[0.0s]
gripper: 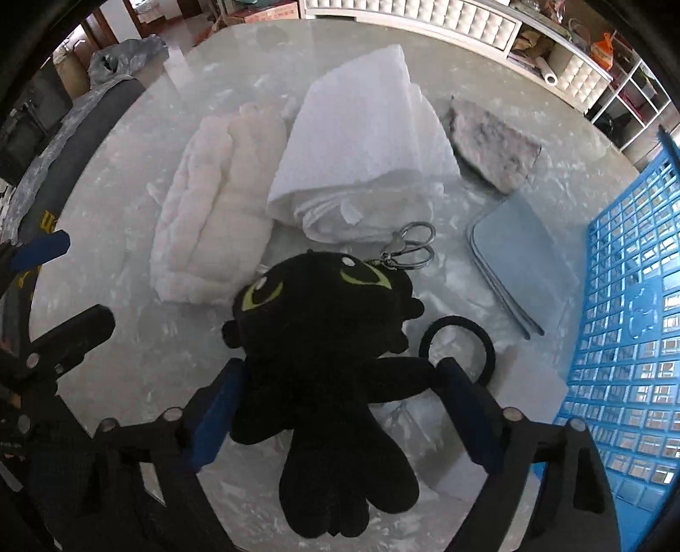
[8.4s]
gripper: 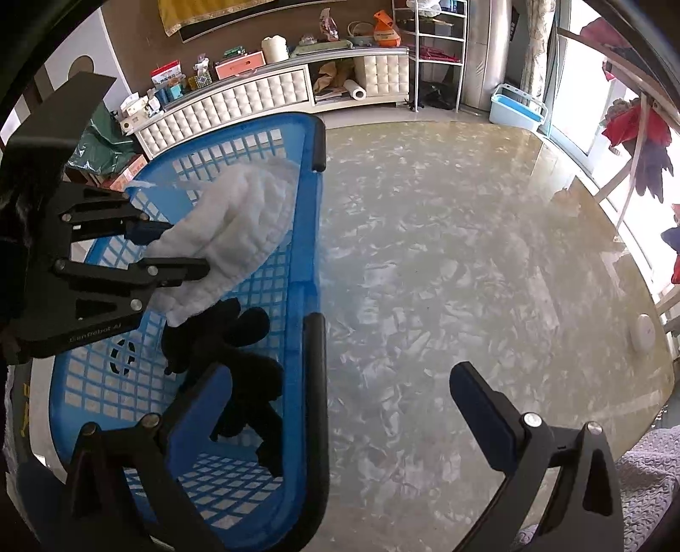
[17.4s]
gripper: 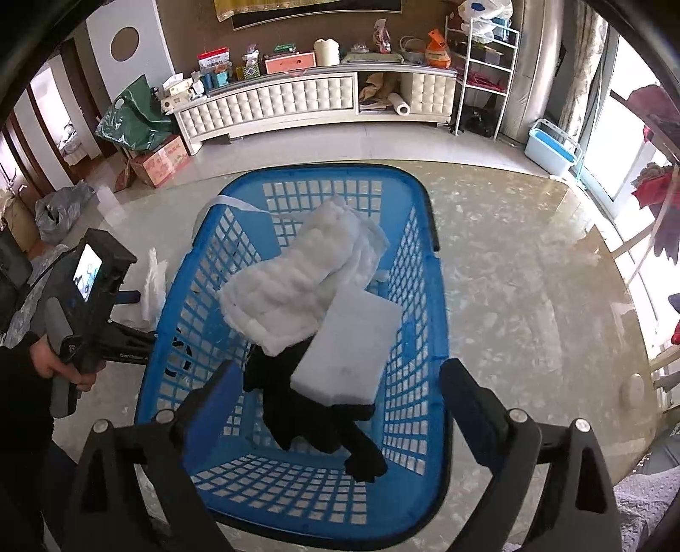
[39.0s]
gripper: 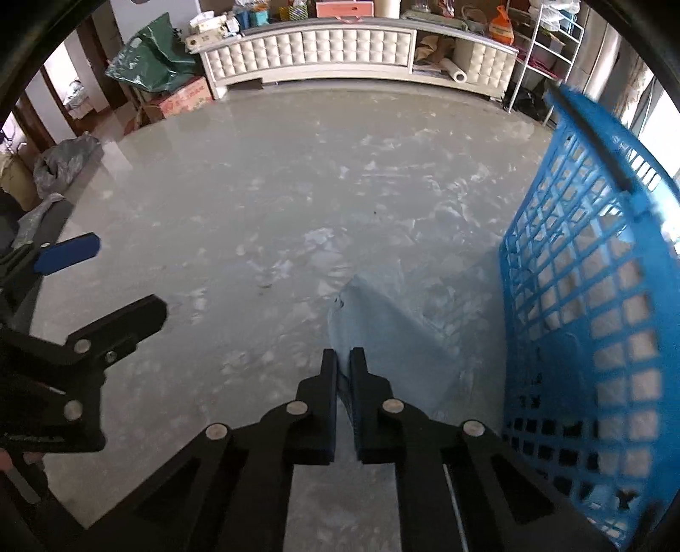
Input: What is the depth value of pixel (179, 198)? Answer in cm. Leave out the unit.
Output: 20.6
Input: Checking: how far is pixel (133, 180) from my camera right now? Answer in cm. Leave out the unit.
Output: 23.0
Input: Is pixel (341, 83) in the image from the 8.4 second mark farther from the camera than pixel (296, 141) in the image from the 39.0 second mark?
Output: Yes
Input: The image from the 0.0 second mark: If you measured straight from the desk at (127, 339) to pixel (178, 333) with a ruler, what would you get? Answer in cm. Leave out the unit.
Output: 2.0
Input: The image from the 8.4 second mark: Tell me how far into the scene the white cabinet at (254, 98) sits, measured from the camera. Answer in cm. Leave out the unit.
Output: 108.4
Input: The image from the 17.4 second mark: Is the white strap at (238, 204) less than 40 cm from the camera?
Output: Yes
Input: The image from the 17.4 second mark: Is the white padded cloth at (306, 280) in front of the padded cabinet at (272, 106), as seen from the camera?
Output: Yes
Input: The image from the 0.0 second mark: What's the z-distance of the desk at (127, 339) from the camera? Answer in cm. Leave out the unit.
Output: 5.1
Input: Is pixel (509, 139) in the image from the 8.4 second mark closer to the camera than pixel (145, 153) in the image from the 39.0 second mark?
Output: No
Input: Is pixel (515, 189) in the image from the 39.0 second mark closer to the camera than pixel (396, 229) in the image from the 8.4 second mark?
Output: Yes
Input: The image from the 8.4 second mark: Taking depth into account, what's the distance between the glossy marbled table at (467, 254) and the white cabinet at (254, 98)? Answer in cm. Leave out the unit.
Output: 144.0
